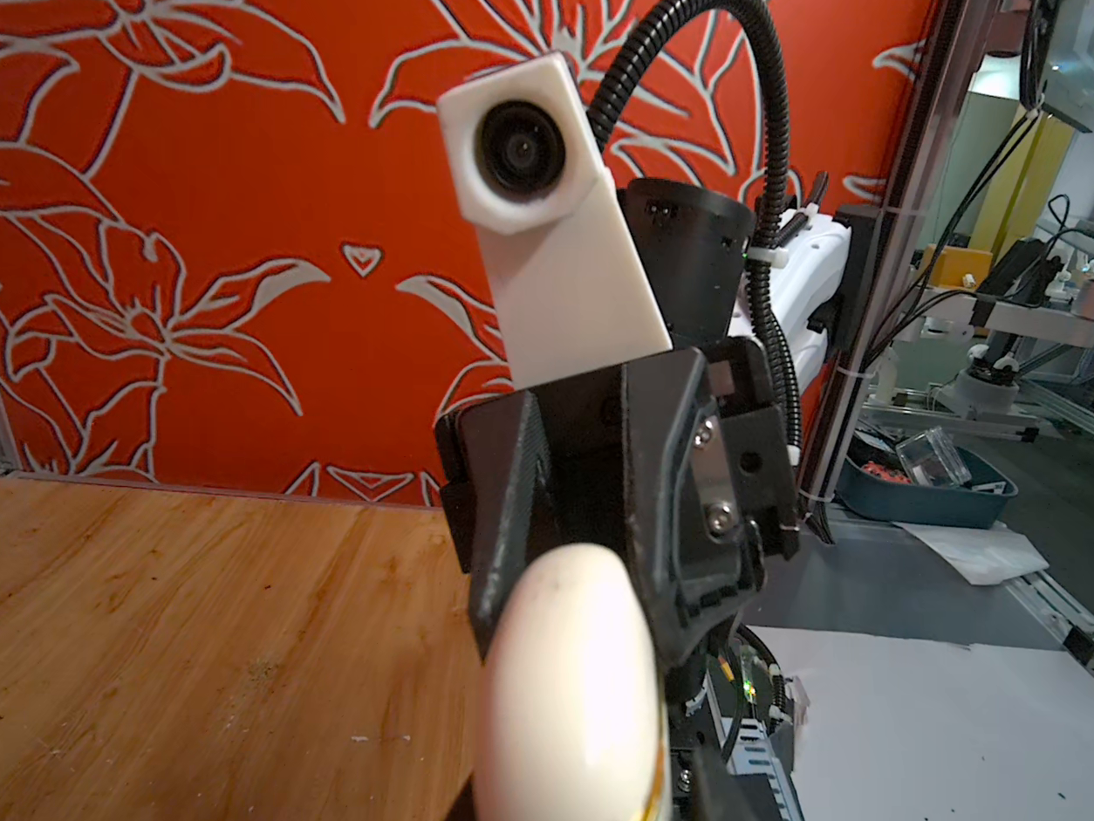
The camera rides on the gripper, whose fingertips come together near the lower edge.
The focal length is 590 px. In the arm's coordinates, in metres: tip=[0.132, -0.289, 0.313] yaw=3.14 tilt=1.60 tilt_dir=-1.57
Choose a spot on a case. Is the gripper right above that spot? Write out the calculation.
Case: at (571, 714)
Where the gripper would land: (591, 780)
Gap right in the picture: about -0.005 m
Gap up in the picture: about -0.012 m (measured in the arm's xy plane; from this camera angle, the point appears above the landing spot)
Picture right, in the arm's axes = (cos(yaw), sin(yaw)) = (cos(3.14), sin(3.14)) = (-1.000, 0.002)
Picture up, in the arm's axes = (-sin(yaw), cos(yaw)) = (-0.002, -1.000)
Move = gap right * picture right + gap up * picture up = -0.005 * (-1.000, 0.002) + (-0.012) * (-0.002, -1.000) = (0.005, 0.012) m
Goal = tip + move = (0.132, -0.289) + (0.005, 0.012) = (0.137, -0.277) m
Distance to move = sqrt(0.005^2 + 0.012^2) = 0.013 m
Lined up (within 0.02 m)? 0.013 < 0.02, so yes
